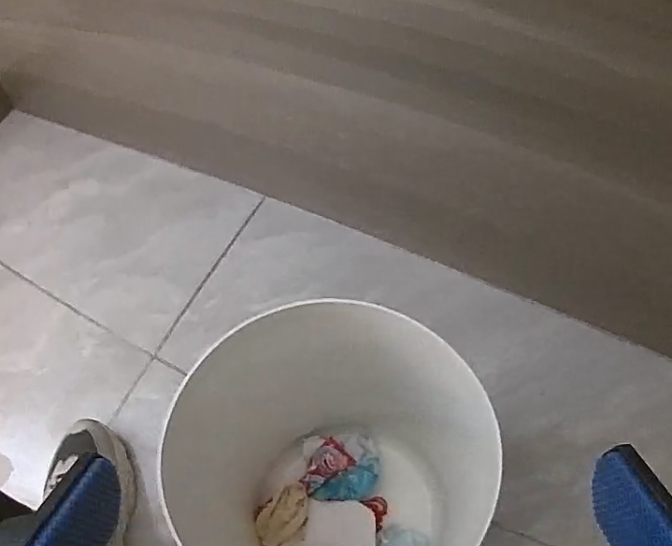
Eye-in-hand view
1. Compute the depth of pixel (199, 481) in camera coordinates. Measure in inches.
17.2 inches
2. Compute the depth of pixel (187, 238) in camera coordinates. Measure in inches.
32.3 inches
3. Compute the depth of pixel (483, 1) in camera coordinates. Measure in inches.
16.1 inches
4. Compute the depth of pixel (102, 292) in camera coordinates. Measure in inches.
30.9 inches
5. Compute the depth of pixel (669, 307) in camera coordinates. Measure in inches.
22.5 inches
